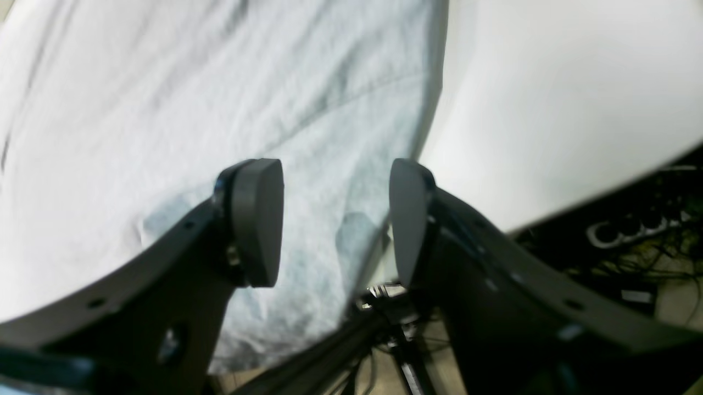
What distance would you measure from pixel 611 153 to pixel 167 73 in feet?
1.066

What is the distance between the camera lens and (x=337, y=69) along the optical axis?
0.191 meters

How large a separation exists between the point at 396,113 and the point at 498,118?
5.4 centimetres

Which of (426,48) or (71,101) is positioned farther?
(71,101)

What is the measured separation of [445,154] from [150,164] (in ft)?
0.843

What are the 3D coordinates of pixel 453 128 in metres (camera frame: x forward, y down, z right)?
(0.154, -0.036, 0.052)

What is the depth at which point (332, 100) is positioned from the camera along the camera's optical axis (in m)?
0.191

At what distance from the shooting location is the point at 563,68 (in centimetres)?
13.4

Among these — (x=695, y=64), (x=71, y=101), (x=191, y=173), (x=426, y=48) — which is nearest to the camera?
(x=695, y=64)

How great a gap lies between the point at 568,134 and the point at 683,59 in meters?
0.048

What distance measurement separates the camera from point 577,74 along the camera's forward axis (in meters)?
0.131

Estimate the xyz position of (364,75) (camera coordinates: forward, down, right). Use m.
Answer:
(0.183, -0.074, 0.007)

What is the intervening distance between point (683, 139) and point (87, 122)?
47.2cm

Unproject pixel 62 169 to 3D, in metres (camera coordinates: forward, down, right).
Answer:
(0.341, -0.032, -0.332)

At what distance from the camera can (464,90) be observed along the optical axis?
0.506 ft

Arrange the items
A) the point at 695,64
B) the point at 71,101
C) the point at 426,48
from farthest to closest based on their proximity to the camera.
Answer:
the point at 71,101 → the point at 426,48 → the point at 695,64

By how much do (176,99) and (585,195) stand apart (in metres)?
0.298

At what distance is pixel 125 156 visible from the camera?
0.943 feet

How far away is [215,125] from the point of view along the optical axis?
23.8 cm

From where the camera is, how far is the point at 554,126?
0.438 ft

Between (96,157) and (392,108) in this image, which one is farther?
(96,157)

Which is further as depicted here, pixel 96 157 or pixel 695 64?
pixel 96 157

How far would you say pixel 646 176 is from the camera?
120mm
